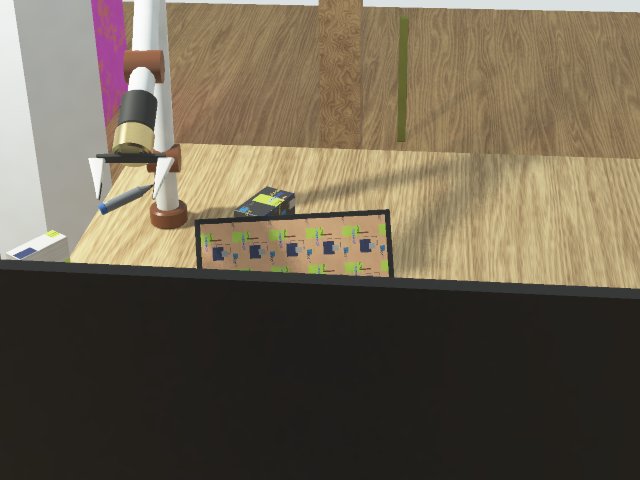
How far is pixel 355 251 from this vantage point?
1.905m

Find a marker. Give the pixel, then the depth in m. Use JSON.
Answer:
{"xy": [123, 199], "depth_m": 1.762}

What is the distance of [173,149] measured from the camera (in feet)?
7.139

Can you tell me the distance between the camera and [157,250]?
216.4cm

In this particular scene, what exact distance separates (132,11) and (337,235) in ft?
14.955

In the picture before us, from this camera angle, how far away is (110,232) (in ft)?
7.314

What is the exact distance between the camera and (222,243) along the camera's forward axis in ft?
6.207

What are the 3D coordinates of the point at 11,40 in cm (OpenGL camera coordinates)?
(-76.2, 49.3, -283.5)

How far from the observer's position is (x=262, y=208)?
214.9 centimetres

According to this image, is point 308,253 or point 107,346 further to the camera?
point 308,253

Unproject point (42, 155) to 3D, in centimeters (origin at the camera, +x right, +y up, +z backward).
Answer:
(-73.3, 22.3, -303.2)

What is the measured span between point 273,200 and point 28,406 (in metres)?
0.969

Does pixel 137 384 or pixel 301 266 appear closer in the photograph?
pixel 137 384

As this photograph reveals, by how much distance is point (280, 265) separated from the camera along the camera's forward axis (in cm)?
189.4

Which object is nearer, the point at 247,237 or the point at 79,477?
the point at 79,477

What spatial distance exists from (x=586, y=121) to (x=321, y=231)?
10.244ft

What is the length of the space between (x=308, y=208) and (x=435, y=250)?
298 mm

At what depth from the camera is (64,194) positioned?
3.221 metres
